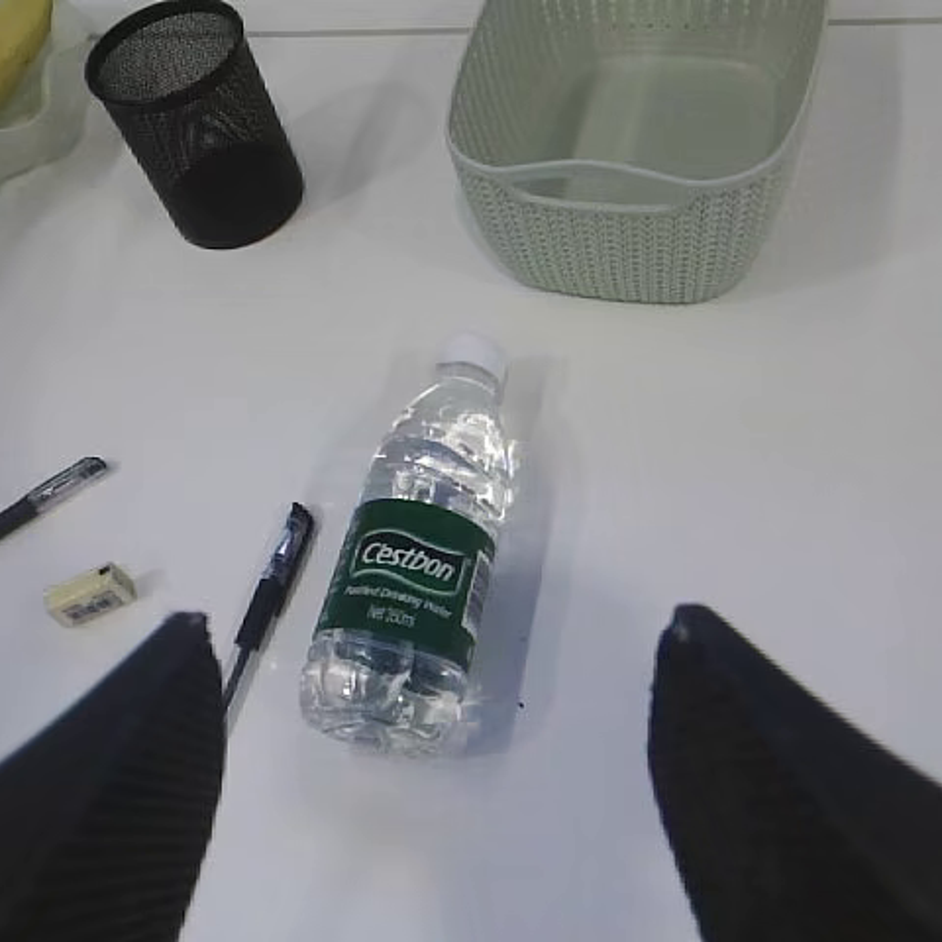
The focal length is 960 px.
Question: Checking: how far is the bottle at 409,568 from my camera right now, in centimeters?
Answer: Approx. 35.0 cm.

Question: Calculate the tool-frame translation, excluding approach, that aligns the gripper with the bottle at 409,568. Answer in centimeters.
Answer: Left: 0.4 cm, down: 11.6 cm.

